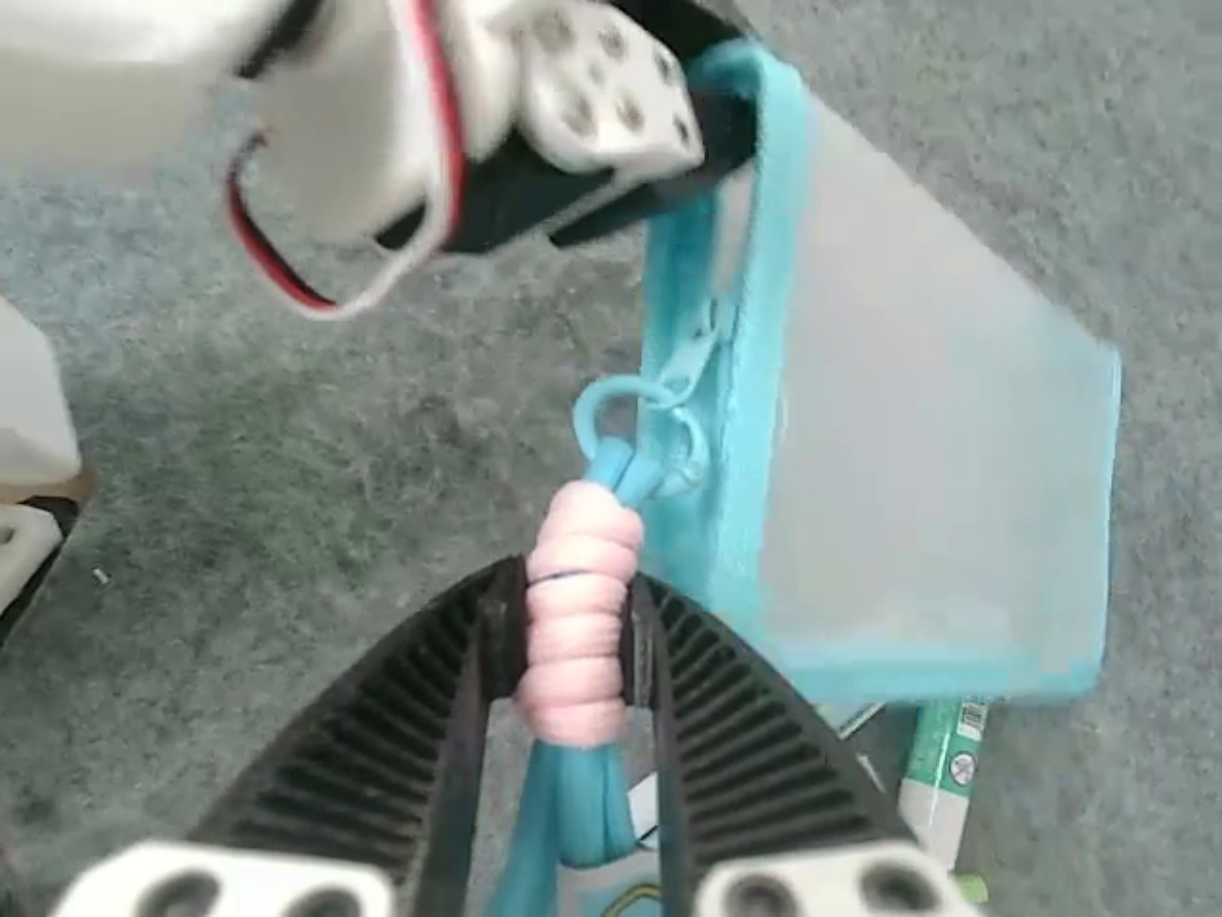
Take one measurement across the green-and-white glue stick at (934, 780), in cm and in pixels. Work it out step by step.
Real size ≈ 2.1 cm
Edges: (905, 775), (971, 788)
Size in the image = √((971 - 905)² + (788 - 775)²) = 67 px
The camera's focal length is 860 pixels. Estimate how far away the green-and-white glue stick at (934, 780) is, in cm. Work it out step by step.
Depth = focal length × real size / size in the image = 860 × 2.1 / 67 = 27.0 cm
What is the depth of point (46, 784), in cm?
22.7
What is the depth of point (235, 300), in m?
0.264
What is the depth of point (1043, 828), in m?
0.279
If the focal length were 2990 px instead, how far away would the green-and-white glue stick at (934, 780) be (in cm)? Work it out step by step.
Depth = focal length × real size / size in the image = 2990 × 2.1 / 67 = 93.7 cm
